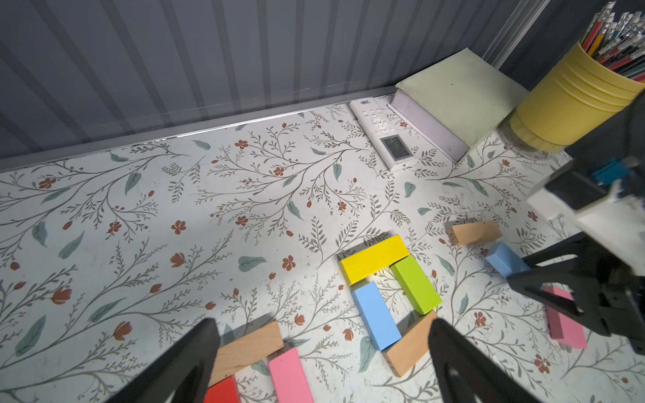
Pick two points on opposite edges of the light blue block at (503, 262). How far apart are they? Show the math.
Real span ≈ 3.2 cm
Opposite edges: (496, 270), (514, 252)
Span in pixels = √((514 − 496)² + (270 − 252)²) = 25 px
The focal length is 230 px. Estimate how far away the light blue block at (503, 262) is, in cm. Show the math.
Distance = focal length × real span / span in pixels = 230 × 3.2 / 25 = 29.4 cm
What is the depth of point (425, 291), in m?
0.271
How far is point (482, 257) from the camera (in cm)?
32.2
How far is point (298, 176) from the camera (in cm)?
34.5
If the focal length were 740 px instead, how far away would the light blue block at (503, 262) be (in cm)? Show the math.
Distance = focal length × real span / span in pixels = 740 × 3.2 / 25 = 94.7 cm
